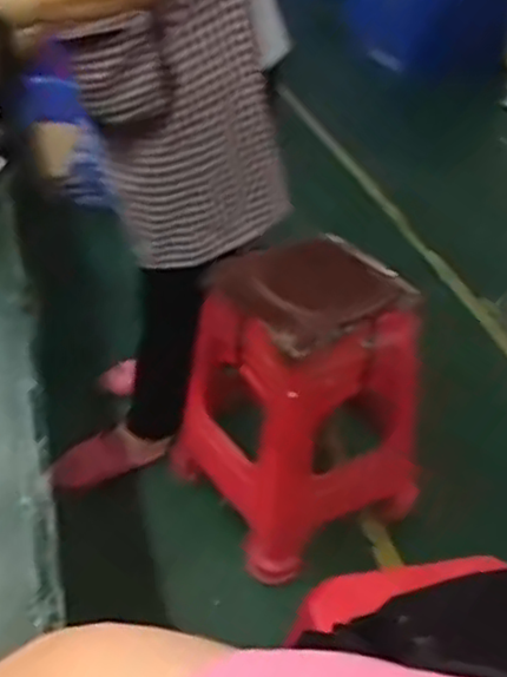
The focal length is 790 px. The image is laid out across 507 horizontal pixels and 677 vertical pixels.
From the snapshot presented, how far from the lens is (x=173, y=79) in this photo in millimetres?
1278

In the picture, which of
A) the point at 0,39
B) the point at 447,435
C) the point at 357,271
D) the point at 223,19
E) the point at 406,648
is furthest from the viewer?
the point at 447,435

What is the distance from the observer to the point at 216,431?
4.809ft

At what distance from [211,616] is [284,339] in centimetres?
53.7

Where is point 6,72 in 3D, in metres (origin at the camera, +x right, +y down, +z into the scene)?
(-0.325, -0.350, 1.071)

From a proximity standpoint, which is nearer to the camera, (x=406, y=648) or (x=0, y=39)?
(x=406, y=648)

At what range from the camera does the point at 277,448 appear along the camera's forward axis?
1366 millimetres

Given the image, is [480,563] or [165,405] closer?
[480,563]

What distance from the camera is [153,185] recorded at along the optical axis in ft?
4.62

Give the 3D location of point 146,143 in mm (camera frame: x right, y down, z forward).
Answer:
(-182, -335, 1381)

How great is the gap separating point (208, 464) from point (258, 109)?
2.167ft

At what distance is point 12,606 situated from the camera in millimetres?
537

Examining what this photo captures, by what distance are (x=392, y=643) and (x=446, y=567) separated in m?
0.15

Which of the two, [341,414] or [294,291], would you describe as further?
[341,414]

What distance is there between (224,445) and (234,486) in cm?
7.9

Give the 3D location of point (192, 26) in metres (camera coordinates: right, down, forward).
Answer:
(-0.092, -0.479, 1.235)

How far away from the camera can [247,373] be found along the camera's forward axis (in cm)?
135.2

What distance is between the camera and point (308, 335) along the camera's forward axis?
1269mm

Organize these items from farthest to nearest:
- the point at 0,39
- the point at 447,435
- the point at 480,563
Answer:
the point at 447,435 → the point at 0,39 → the point at 480,563

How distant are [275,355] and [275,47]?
1.763 feet

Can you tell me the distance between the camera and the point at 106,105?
140.0cm

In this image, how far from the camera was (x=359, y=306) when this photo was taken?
1.29m

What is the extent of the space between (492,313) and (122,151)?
1.21m
